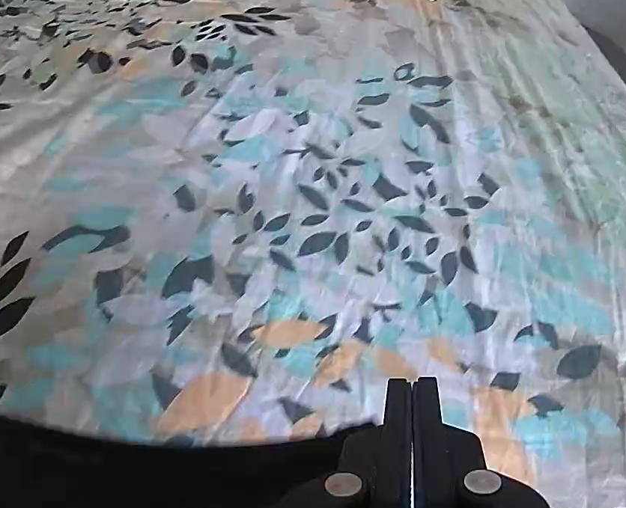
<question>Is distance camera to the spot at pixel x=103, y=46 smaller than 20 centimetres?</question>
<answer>no</answer>
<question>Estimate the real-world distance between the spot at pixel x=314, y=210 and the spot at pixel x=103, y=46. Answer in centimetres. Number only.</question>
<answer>31.9</answer>
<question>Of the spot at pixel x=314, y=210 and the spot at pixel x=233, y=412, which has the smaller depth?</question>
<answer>spot at pixel x=233, y=412</answer>
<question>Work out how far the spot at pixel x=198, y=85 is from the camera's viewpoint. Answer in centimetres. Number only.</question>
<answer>40.2</answer>
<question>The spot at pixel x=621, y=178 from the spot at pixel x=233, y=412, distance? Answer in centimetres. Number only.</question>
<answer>46.8</answer>
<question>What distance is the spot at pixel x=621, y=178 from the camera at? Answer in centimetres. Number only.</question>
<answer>43.3</answer>
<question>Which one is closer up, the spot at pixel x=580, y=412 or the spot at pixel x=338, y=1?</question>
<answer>spot at pixel x=580, y=412</answer>
